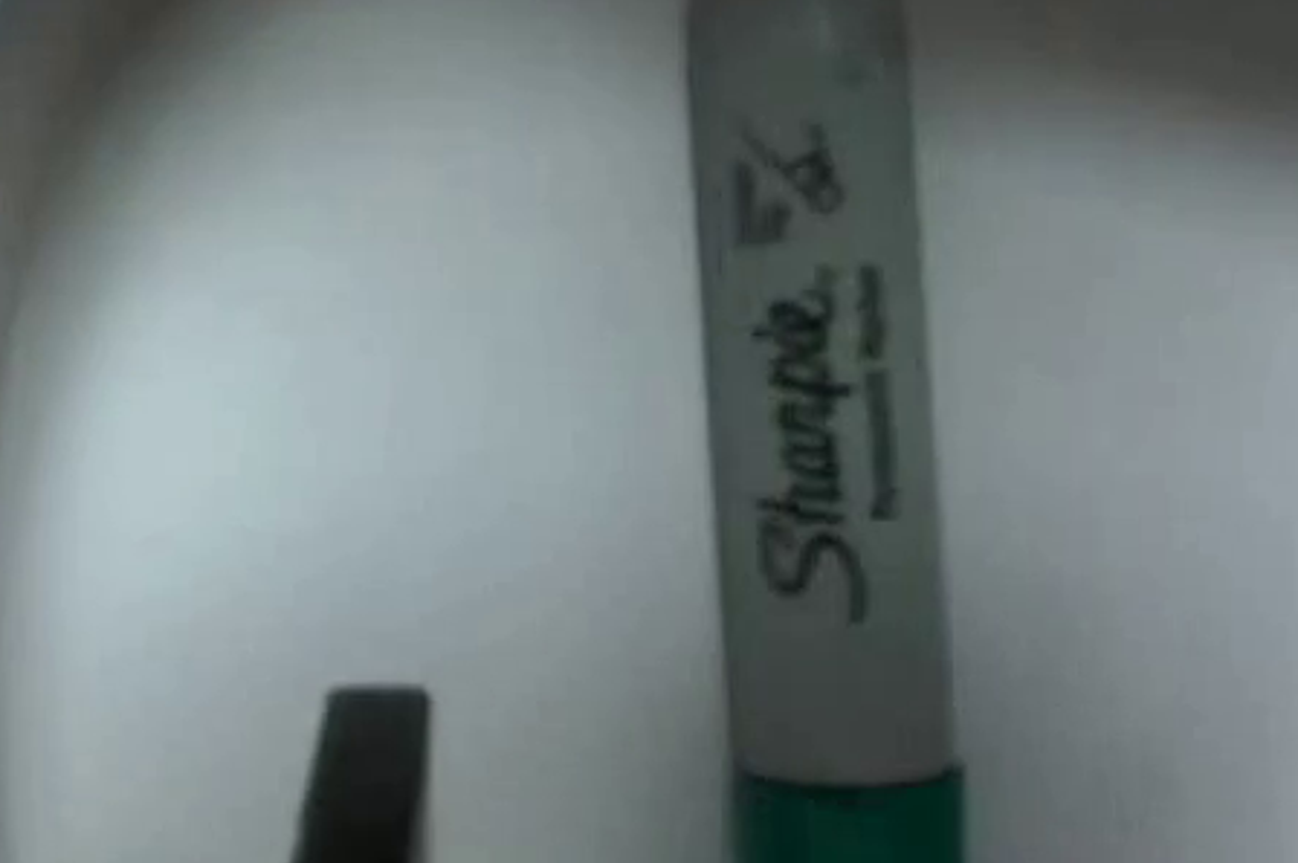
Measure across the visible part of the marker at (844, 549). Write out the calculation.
Real span ≈ 2.3 cm
Opposite edges: (718, 558), (940, 543)
Span in pixels = √((940 − 718)² + (558 − 543)²) = 223 px
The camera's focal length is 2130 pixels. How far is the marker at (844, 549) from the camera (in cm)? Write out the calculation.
Distance = focal length × real span ÷ span in pixels = 2130 × 2.3 ÷ 223 = 22.0 cm
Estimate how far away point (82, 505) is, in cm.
21.3
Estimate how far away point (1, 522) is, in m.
0.211
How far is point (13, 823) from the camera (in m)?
0.218
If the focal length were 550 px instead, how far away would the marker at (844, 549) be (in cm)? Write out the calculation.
Distance = focal length × real span ÷ span in pixels = 550 × 2.3 ÷ 223 = 5.7 cm
